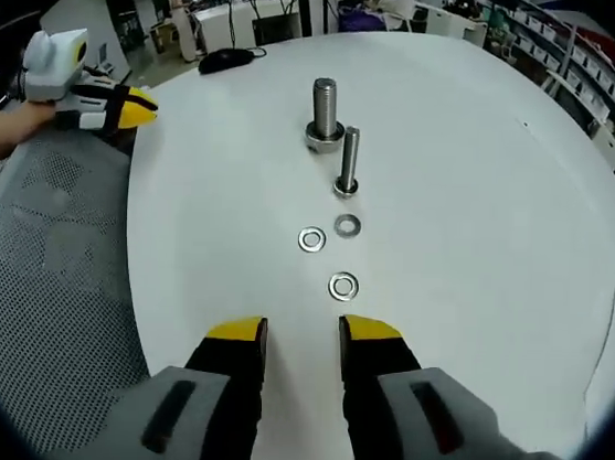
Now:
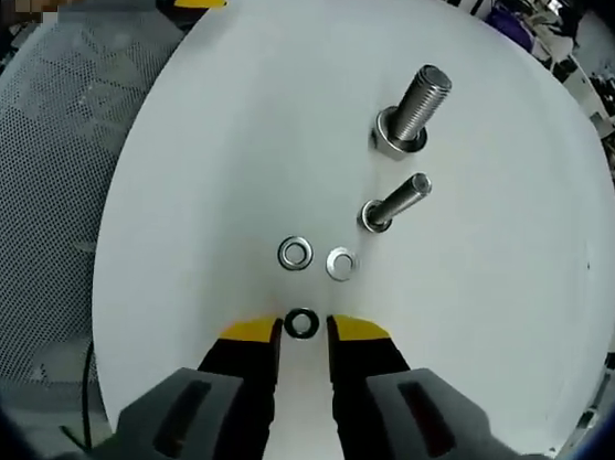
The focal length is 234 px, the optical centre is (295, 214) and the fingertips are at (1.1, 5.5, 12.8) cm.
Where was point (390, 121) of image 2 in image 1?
[315, 130]
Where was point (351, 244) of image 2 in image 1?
[342, 211]
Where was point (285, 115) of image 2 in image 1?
[244, 167]
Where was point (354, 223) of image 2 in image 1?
[334, 198]
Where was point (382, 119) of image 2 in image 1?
[310, 133]
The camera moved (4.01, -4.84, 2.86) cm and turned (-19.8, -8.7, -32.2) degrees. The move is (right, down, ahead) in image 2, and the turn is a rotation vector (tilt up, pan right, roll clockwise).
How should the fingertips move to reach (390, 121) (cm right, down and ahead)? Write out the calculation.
Match in image 1: (315, 130)
Lens distortion: too large to triangulate
Estimated depth ≈ 13.3 cm
Right of the camera ≈ 6.1 cm
Down from the camera ≈ -6.0 cm
Offset = (right, down, depth) - fingertips = (6.1, -6.0, 13.3) - (1.1, 5.5, 12.8) = (5.0, -11.5, 0.5) cm
Would the fingertips close on that exact spot? no
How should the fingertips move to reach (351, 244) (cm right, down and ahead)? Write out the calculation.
Match in image 1: (342, 211)
Lens distortion: small
With the camera's turn undone = (342, 211) rotated by (19.8, 8.7, 32.2) degrees = (399, 168)
Disparity in y = 168 - 244 = -76 px
Pixels from centre = 168 - 214 = -46 px
Depth = (focal length · move down - pixels from centre · move ahead) / disparity = (234 · (-4.84) - (-46) · 2.86) / (-76) = (-1132.56 - (-131.56)) / (-76) = -1001 / (-76) = 13.2 cm
Right of the camera = (x - centre x) · depth / focal length = (351 - 295) · 13.2 / 234 = 3.2 cm
Down from the camera = (y - centre y) · depth / focal length = (244 - 214) · 13.2 / 234 = 1.7 cm
Offset = (right, down, depth) - fingertips = (3.2, 1.7, 13.2) - (1.1, 5.5, 12.8) = (2.1, -3.8, 0.4) cm
Would the fingertips close on that exact spot? no
